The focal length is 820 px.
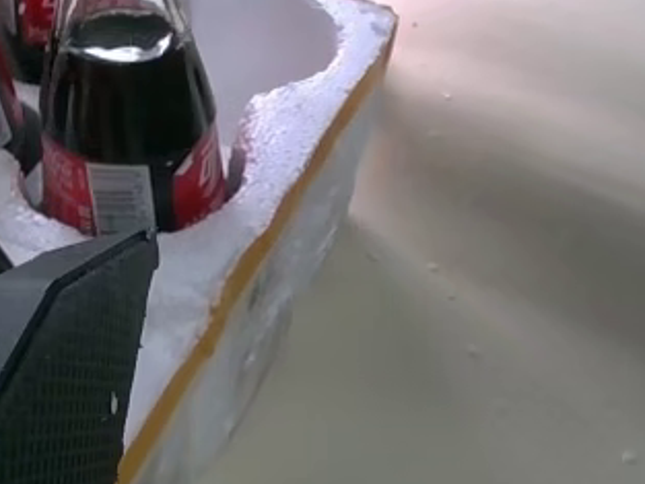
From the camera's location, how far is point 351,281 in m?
0.34

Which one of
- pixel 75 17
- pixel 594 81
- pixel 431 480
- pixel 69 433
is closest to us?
pixel 69 433

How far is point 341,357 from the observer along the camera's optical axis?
0.31 meters

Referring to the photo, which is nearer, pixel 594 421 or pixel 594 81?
pixel 594 421

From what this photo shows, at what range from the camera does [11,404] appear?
0.07 m

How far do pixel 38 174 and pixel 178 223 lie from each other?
6.0cm

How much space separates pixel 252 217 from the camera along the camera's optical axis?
0.761 feet

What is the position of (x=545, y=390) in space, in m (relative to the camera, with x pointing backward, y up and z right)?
(-0.309, -0.056, 0.085)

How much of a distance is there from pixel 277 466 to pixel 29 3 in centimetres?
18.4

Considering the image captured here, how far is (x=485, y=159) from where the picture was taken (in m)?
0.40

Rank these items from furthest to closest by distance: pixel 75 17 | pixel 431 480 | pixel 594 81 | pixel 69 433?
pixel 594 81
pixel 431 480
pixel 75 17
pixel 69 433

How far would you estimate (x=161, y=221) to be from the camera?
0.733 feet

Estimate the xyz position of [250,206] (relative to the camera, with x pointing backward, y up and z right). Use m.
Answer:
(-0.235, 0.010, -0.021)

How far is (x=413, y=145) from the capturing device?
40.5 centimetres

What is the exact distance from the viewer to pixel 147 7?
0.20 metres

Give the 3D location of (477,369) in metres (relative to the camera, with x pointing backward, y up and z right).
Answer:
(-0.314, -0.049, 0.060)

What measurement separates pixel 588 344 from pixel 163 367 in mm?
195

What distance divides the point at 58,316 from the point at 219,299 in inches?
5.43

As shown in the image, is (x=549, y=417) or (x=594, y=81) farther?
(x=594, y=81)

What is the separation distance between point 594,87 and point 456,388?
0.24 meters

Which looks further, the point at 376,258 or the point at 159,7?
the point at 376,258

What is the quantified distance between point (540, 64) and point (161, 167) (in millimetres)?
321

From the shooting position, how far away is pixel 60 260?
87mm
